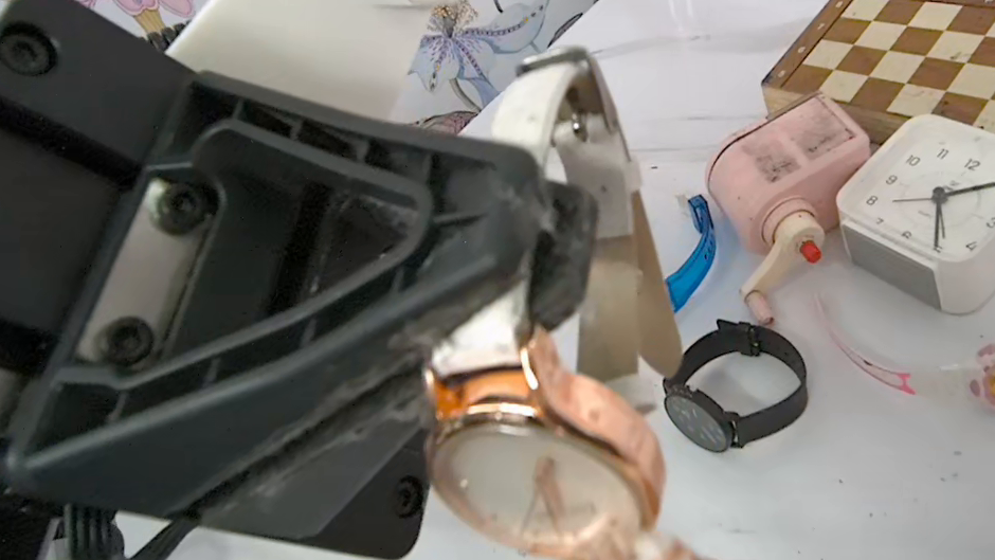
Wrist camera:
Work out how far the white alarm clock is from the camera's viewpoint. Measure in inches. 14.9
Work out how far the pink sharpener is from the camera's viewpoint. Measure in inches. 16.4
Work out how far the black-strapped watch is from the camera's viewpoint. Measure in inches. 14.3
Planning a pinch grasp on the black-strapped watch: how wide is it in inches? 3.0
